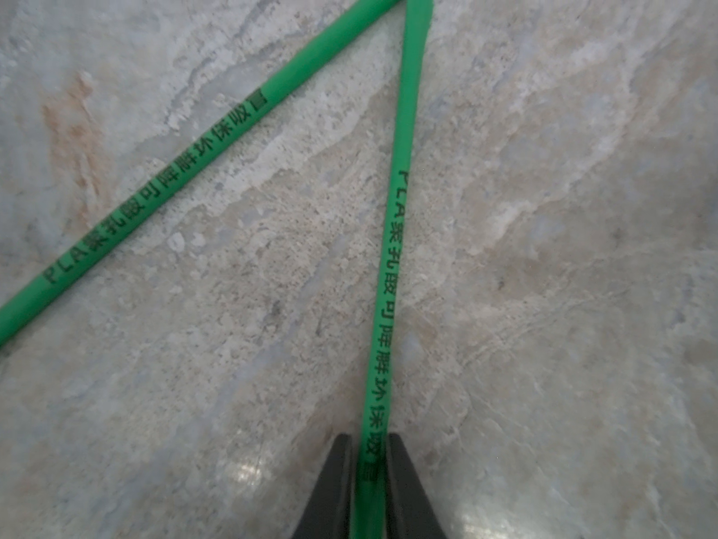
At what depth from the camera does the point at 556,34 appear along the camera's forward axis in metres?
0.107

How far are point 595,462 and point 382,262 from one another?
3.57 inches

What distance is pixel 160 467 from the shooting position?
9.8 centimetres

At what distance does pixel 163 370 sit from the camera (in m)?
0.101

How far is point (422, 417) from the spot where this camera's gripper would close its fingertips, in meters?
0.018

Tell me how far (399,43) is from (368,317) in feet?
0.301

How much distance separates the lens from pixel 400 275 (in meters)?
0.101

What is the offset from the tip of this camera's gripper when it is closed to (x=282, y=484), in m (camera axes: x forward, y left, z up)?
(0.002, 0.028, -0.012)

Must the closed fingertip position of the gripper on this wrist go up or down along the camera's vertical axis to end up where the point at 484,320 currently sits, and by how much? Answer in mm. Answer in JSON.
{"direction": "up", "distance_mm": 36}

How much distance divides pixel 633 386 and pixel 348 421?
9.4 centimetres

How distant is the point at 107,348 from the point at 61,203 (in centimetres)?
5.0

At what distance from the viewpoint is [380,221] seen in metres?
0.103

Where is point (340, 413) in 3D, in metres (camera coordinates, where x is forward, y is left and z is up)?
(0.097, 0.006, -0.043)

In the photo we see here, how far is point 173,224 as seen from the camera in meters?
0.105

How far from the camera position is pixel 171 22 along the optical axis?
0.113m

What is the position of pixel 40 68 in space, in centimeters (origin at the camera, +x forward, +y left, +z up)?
(11.3, 11.3, 6.7)

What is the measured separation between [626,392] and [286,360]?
0.111 m

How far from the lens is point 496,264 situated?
100 mm

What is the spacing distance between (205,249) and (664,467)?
0.163 meters

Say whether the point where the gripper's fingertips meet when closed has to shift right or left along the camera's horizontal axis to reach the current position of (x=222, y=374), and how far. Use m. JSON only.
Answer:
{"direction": "left", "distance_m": 0.048}

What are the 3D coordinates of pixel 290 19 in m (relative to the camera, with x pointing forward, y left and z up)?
(0.111, 0.025, 0.084)

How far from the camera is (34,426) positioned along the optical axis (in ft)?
0.328
